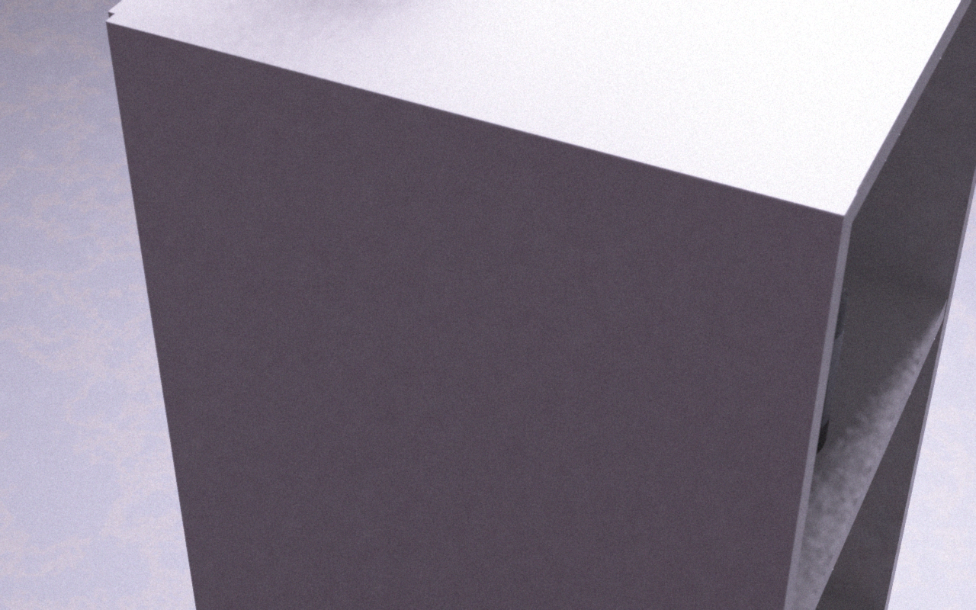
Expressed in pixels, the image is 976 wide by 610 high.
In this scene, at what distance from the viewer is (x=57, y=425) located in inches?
56.22

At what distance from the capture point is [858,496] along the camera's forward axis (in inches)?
29.03

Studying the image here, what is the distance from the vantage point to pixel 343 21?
1.982 ft

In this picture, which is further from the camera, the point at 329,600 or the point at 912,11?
the point at 329,600

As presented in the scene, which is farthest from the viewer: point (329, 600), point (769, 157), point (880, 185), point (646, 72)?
point (880, 185)

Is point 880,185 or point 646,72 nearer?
point 646,72

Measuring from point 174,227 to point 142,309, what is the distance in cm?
91.0

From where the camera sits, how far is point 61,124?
1760 millimetres

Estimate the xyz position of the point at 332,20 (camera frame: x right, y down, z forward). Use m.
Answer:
(-0.052, -0.095, 0.605)

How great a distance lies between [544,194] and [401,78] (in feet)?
0.196

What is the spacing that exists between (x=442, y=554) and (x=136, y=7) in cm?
23.5

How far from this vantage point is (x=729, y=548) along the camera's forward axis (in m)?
0.620

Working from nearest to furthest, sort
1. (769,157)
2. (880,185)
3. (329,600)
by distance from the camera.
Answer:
(769,157), (329,600), (880,185)

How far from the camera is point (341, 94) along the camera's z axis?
0.576 metres

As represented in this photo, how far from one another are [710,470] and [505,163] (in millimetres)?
126

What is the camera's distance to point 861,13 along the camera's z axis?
1.996 feet

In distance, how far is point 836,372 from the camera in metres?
0.735

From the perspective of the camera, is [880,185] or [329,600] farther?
[880,185]

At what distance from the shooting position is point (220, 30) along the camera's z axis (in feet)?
1.964

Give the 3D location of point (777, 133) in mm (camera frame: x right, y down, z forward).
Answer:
(88, -52, 552)

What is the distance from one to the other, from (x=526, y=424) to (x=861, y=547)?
0.383m

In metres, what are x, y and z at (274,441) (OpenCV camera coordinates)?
(-0.082, 0.052, 0.696)

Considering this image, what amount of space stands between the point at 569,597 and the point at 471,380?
0.330 ft
